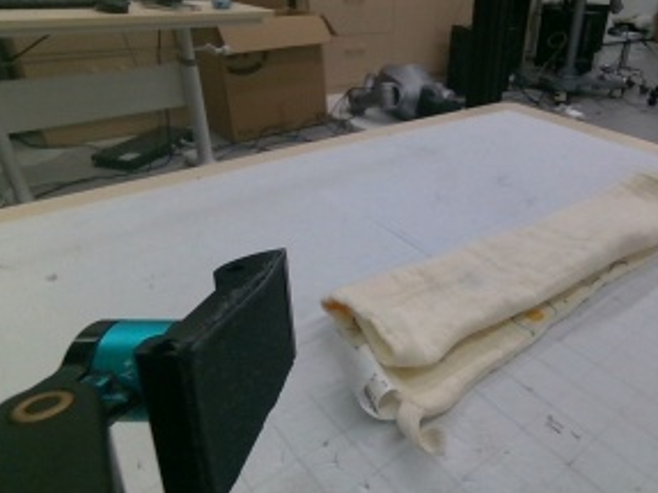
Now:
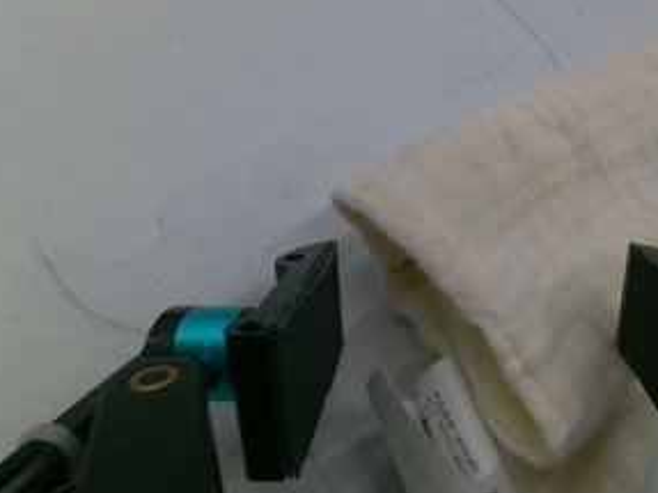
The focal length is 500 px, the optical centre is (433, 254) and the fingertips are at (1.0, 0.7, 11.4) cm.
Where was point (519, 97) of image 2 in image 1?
[401, 264]
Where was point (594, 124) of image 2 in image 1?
[436, 271]
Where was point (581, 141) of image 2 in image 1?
[429, 277]
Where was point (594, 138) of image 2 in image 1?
[436, 276]
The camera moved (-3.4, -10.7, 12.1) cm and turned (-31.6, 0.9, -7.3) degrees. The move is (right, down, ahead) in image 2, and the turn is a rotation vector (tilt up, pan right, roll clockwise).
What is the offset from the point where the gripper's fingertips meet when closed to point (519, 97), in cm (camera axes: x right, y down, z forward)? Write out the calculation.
Match in image 1: (401, 264)
Lens distortion: small
Without the rotation = (401, 264) rotated by (31.6, -0.9, 7.3) degrees = (406, -45)
Shift in y = -45 - 97 = -142 px
Pixels from centre = -45 - 254 = -299 px
Depth = (focal length × move down - pixels from centre × move ahead) / shift = (500 × (-10.7) - (-299) × 12.1) / (-142) = (-5350 - (-3617.9)) / (-142) = -1732.1 / (-142) = 12.2 cm
Right of the camera = (x - centre x) × depth / focal length = (519 - 433) × 12.2 / 500 = 2.1 cm
Down from the camera = (y - centre y) × depth / focal length = (97 - 254) × 12.2 / 500 = -3.8 cm
From the fingertips = (right, down, depth) - fingertips = (2.1, -3.8, 12.2) - (1.0, 0.7, 11.4) = (1.1, -4.5, 0.8) cm
Between the fingers? no
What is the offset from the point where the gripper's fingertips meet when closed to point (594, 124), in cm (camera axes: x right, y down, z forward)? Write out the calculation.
Match in image 1: (436, 271)
Lens distortion: small
Without the rotation = (436, 271) rotated by (31.6, -0.9, 7.3) degrees = (445, -30)
Shift in y = -30 - 124 = -154 px
Pixels from centre = -30 - 254 = -284 px
Depth = (focal length × move down - pixels from centre × move ahead) / shift = (500 × (-10.7) - (-284) × 12.1) / (-154) = (-5350 - (-3436.4)) / (-154) = -1913.6 / (-154) = 12.4 cm
Right of the camera = (x - centre x) × depth / focal length = (594 - 433) × 12.4 / 500 = 4.0 cm
Down from the camera = (y - centre y) × depth / focal length = (124 - 254) × 12.4 / 500 = -3.2 cm
From the fingertips = (right, down, depth) - fingertips = (4.0, -3.2, 12.4) - (1.0, 0.7, 11.4) = (3.0, -3.9, 1.0) cm
Between the fingers? no
